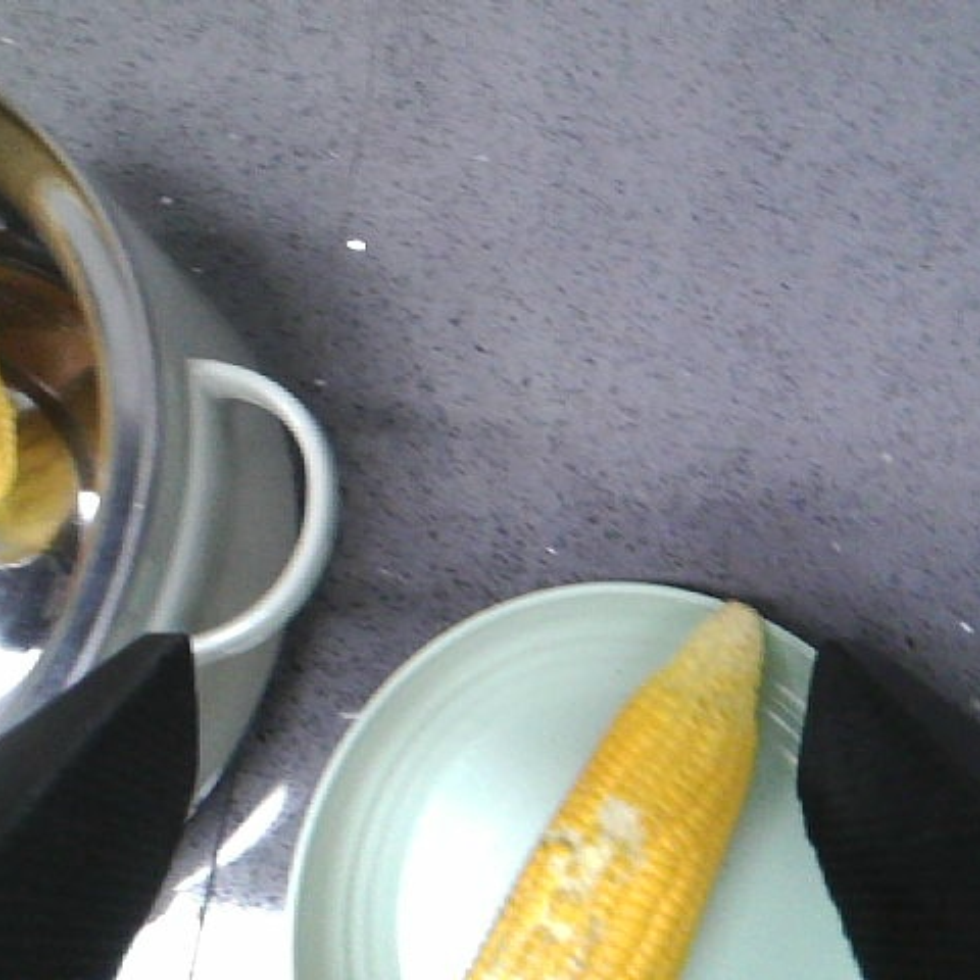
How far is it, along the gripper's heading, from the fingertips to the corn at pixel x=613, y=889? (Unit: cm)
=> Approximately 10.4 cm.
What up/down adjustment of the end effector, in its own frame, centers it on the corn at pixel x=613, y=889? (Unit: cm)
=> Down by 12.4 cm.
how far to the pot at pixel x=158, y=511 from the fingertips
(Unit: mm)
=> Approximately 126 mm.
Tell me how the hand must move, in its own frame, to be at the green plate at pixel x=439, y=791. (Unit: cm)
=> Left by 1.7 cm; down by 13.1 cm; forward by 15.1 cm.
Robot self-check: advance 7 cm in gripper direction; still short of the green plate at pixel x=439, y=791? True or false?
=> True.
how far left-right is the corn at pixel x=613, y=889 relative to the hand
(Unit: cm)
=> Right by 3.0 cm.
